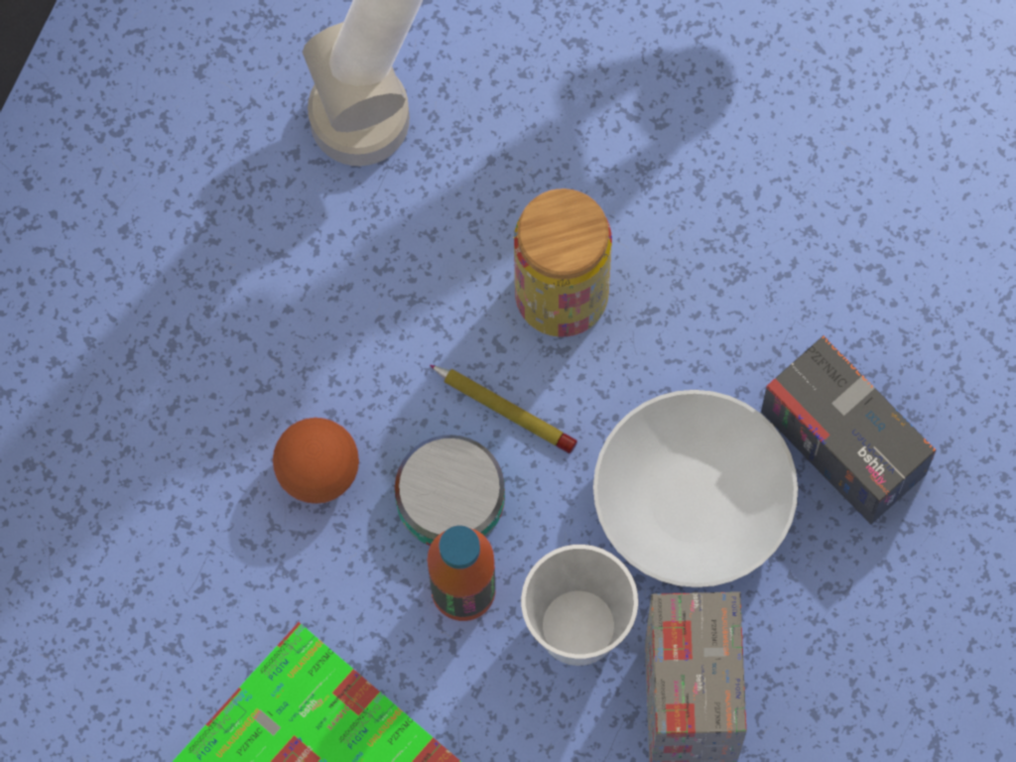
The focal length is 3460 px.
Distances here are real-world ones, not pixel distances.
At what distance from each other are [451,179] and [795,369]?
0.330 m

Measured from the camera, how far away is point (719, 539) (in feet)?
8.798

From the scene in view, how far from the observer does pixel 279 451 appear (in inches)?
104.51

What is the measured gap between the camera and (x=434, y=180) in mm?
2773

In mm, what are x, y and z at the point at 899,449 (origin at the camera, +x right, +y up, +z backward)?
(297, -52, -2631)

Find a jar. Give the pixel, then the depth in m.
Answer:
(562, 262), 2.590 m

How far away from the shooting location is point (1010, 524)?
268.8 cm

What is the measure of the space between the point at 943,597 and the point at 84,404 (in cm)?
68.6

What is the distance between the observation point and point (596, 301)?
267.7cm

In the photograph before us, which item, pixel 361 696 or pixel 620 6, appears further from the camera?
pixel 620 6

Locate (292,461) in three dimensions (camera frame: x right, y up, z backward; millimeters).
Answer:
(-165, -62, -2644)

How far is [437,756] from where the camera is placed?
2624 mm

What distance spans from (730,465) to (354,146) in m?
0.391

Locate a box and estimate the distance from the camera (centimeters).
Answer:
(695, 678), 248.6 centimeters

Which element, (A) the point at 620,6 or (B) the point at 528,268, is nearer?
(B) the point at 528,268

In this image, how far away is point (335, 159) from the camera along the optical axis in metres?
2.771

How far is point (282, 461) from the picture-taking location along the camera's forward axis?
2.650 meters

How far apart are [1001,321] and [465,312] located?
423mm

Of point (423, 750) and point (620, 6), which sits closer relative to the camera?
point (423, 750)
